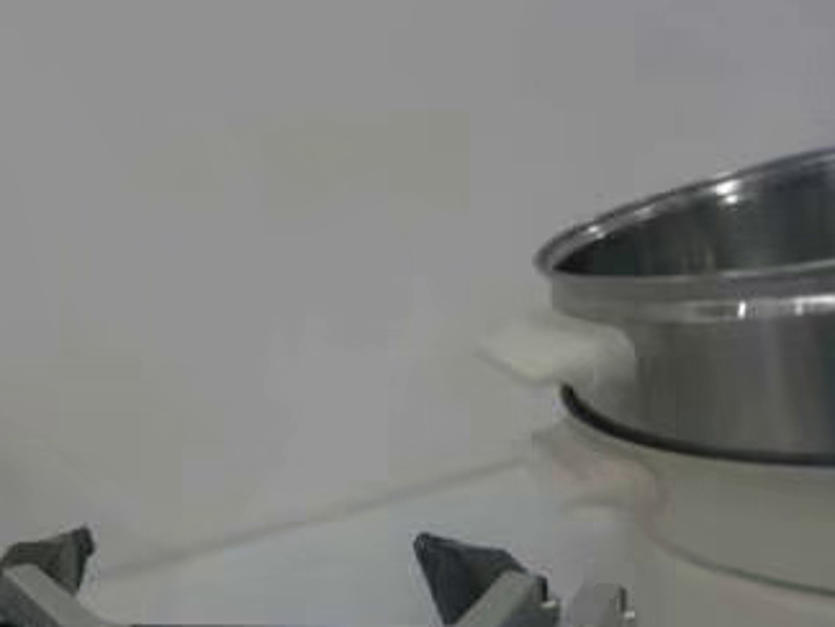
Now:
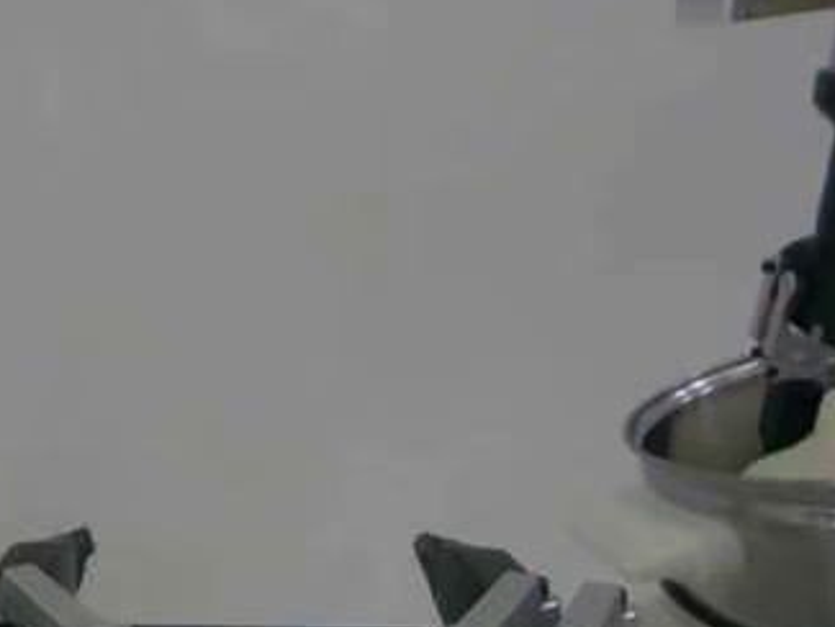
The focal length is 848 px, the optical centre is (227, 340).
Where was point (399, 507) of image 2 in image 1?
[326, 360]
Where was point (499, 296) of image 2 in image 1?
[427, 148]
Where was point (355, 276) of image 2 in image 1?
[283, 127]
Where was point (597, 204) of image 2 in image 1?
[526, 52]
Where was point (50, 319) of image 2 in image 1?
out of view
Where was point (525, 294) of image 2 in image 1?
[452, 145]
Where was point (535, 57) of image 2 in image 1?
out of view
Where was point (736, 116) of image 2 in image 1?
out of view
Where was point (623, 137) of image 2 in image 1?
out of view
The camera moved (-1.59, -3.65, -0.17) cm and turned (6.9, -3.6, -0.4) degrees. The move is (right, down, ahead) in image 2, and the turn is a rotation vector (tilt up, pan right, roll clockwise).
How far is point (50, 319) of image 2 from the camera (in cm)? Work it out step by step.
Match in image 1: out of view, so can't triangulate
Depth by eye: about 73.9 cm
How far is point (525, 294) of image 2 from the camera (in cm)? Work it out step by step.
Match in image 1: (452, 145)
Lens distortion: small
Without the rotation = (452, 145) rotated by (-6.9, 3.6, 0.4) degrees = (506, 249)
Parallax in y = 249 - 294 = -45 px
Pixels from centre = 249 - 340 = -91 px
Depth = (focal length * move down - pixels from centre * move ahead) / parallax = (848 * (-3.65) - (-91) * (-0.17)) / (-45) = (-3095.2 - 15.47) / (-45) = -3110.67 / (-45) = 69.1 cm
